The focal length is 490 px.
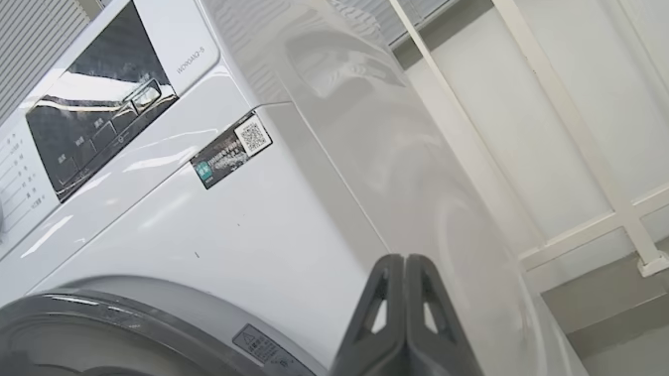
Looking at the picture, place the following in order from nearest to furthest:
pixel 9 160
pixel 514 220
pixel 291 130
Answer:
pixel 291 130 < pixel 9 160 < pixel 514 220

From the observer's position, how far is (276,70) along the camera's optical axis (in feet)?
1.208

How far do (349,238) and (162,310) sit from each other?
13.9 cm

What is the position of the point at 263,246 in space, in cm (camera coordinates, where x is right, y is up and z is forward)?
(-4.8, -4.1, 34.6)

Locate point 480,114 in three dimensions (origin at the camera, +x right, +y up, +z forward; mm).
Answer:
(331, 165, 1083)

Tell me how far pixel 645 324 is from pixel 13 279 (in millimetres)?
1046

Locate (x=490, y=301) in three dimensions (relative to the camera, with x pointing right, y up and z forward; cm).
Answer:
(16.3, -11.9, 49.8)

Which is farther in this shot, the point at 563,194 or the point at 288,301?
the point at 563,194

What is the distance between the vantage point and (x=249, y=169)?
336mm

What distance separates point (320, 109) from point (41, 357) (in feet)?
1.017

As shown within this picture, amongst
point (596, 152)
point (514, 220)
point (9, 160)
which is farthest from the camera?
point (514, 220)

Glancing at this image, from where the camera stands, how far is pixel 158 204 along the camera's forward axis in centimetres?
37.3

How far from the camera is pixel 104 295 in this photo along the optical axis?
36.8 centimetres

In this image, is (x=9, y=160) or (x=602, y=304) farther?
(x=602, y=304)

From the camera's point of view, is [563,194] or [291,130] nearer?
[291,130]

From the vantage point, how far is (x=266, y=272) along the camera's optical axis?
35.1 cm

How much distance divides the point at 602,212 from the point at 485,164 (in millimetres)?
277

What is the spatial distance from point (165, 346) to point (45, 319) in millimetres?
108

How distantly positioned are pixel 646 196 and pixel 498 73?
410mm

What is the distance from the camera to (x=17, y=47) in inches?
61.77

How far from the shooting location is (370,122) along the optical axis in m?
0.474

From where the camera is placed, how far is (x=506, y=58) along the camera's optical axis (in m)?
1.032

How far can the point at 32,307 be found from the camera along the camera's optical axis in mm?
391
